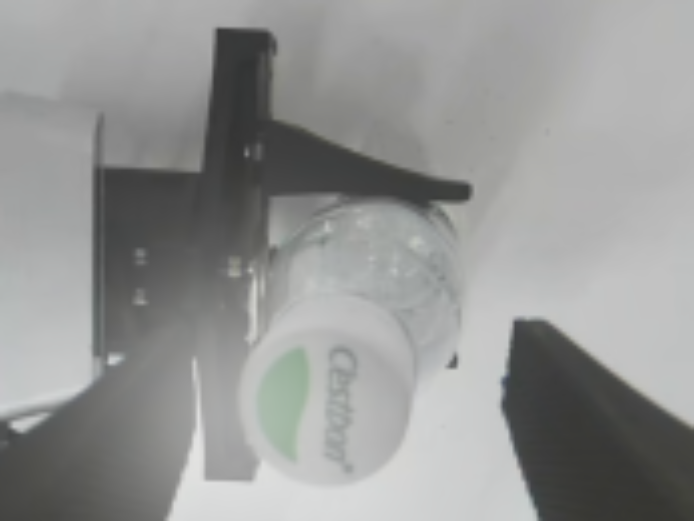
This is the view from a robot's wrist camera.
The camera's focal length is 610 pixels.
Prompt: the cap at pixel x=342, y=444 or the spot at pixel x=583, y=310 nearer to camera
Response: the cap at pixel x=342, y=444

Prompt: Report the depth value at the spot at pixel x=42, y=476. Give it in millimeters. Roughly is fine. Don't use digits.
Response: seventy-three millimetres

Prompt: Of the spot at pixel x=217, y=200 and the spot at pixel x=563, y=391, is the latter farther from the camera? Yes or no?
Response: no

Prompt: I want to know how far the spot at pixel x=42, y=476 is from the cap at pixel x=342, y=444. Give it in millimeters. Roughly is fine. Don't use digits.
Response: forty-nine millimetres

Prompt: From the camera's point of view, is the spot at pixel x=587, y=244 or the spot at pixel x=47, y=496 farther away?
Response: the spot at pixel x=587, y=244

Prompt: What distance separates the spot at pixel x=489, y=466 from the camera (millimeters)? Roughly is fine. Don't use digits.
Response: two hundred ninety-two millimetres

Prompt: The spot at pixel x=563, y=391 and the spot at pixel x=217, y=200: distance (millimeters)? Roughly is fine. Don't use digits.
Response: one hundred thirty-one millimetres

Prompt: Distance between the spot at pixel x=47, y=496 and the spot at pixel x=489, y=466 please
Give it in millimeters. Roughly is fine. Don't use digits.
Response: two hundred fifty-five millimetres

